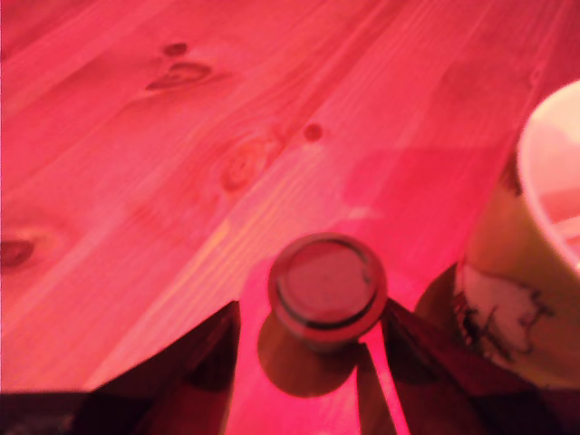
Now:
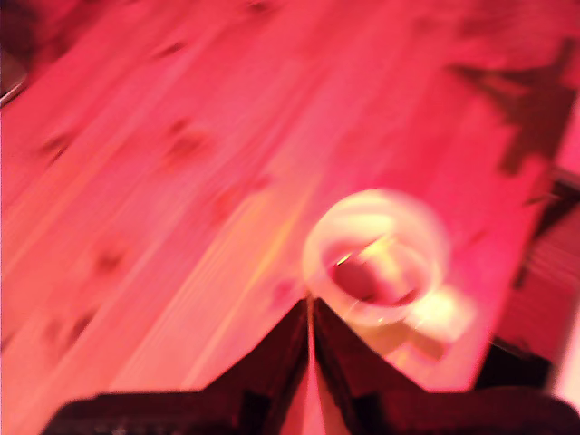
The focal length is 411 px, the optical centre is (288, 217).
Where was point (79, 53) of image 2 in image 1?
out of view
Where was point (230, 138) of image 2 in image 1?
[259, 68]
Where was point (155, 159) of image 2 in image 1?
[131, 90]
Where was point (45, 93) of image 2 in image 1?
out of view
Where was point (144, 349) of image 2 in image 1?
out of view
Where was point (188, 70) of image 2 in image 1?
out of view
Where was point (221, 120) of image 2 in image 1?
[245, 44]
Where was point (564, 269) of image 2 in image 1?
out of view
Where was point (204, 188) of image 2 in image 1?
[212, 134]
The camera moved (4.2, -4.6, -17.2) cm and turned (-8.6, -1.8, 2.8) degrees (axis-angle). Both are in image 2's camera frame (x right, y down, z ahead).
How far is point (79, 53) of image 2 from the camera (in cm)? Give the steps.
In image 1: out of view, so can't triangulate
Depth: about 46.2 cm
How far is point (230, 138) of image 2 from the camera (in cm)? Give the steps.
In image 1: (259, 68)
Lens distortion: small
Without the rotation = (259, 68) rotated by (8.6, 1.8, -2.8) degrees = (261, -5)
Shift in y = -5 - 138 = -143 px
Pixels from centre = -5 - 217 = -222 px
Depth = (focal length * move down - pixels from centre * move ahead) / shift = (411 * (-4.6) - (-222) * (-17.2)) / (-143) = (-1890.6 - 3818.4) / (-143) = -5709 / (-143) = 39.9 cm
